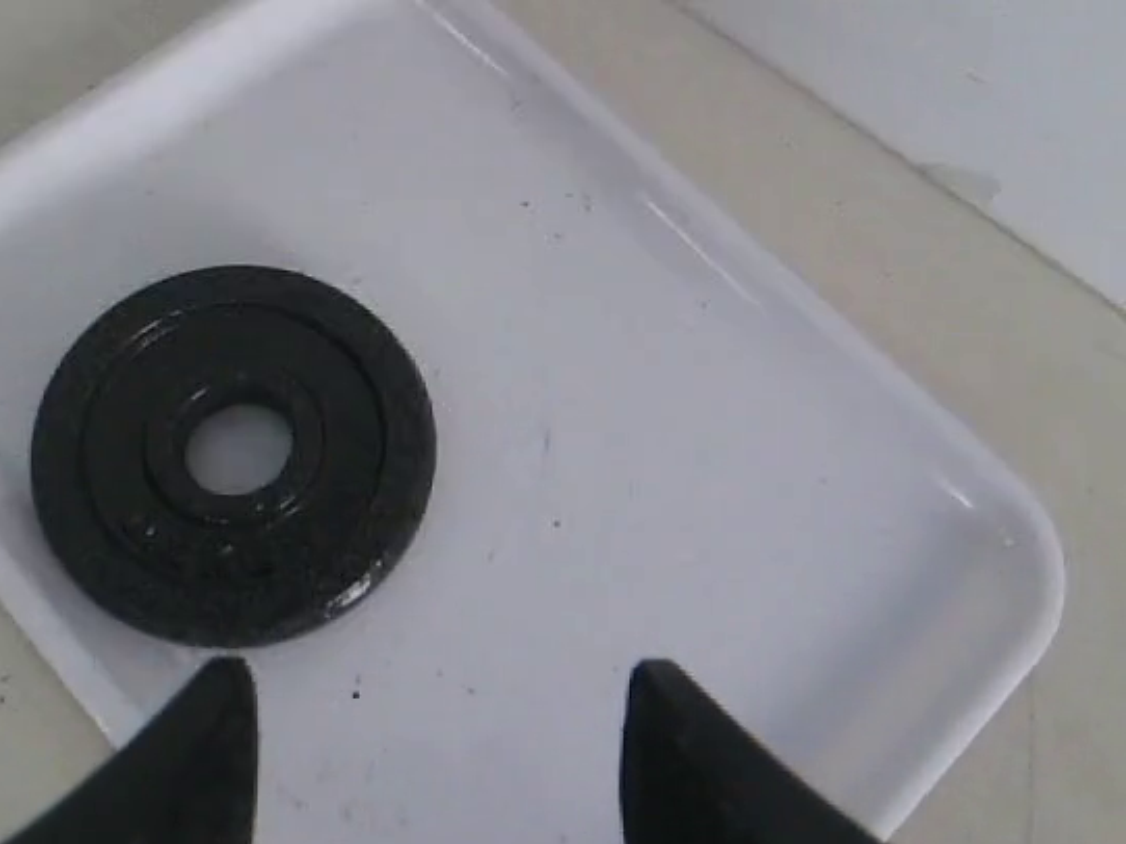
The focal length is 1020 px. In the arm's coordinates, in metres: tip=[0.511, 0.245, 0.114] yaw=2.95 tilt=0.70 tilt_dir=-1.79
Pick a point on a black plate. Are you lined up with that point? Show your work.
Black plate: at (233, 570)
Spot straight below the gripper: (427, 771)
Gap right in the image ≈ -0.045 m
Gap up in the image ≈ 0.042 m
Image right, in the arm's axes = (cos(yaw), sin(yaw)) = (cos(2.95), sin(2.95)) = (-0.982, 0.190)
Image up, in the arm's axes = (-sin(yaw), cos(yaw)) = (-0.190, -0.982)
Move = gap right · image right + gap up · image up = -0.045 · (-0.982, 0.190) + 0.042 · (-0.190, -0.982) = (0.036, -0.050) m
Target = tip + move = (0.511, 0.245) + (0.036, -0.050) = (0.547, 0.195) m
Length of the move = √(0.036² + (-0.050)²) = 0.062 m
Lined up (within 0.02 m)? 0.062 ≥ 0.02, so no
